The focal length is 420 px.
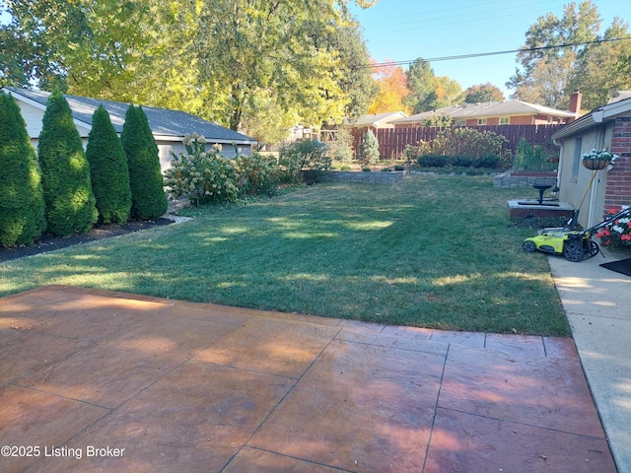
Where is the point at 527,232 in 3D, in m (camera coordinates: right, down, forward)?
(3.75, -0.08, 7.38)

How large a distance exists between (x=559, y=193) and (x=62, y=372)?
12.4m

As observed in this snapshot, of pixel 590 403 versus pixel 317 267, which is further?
pixel 317 267

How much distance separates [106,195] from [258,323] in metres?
5.96

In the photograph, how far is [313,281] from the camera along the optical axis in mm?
4977

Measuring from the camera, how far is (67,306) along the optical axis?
13.9 feet

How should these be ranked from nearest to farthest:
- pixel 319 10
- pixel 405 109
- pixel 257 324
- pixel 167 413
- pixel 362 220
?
pixel 167 413, pixel 257 324, pixel 362 220, pixel 319 10, pixel 405 109

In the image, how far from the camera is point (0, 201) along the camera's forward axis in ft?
21.3

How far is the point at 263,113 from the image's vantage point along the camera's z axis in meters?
17.1

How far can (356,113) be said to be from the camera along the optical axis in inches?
1136

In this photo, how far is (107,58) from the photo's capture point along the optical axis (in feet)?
57.9

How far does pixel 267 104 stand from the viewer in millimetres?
16328

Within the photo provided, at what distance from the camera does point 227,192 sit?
10828 millimetres

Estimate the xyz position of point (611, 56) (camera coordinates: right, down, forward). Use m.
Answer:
(20.97, -12.74, 29.56)

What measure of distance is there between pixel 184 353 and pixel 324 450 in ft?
5.08

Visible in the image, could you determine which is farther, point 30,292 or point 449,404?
point 30,292

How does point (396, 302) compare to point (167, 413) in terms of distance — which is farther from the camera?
point (396, 302)

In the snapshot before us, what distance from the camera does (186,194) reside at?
11.0m

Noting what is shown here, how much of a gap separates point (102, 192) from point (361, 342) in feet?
22.6

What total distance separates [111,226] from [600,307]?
8.35 metres

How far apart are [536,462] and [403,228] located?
19.6ft

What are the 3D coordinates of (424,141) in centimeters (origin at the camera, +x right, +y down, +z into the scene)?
(566, -494, 2169)

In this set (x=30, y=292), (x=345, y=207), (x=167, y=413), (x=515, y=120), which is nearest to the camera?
(x=167, y=413)
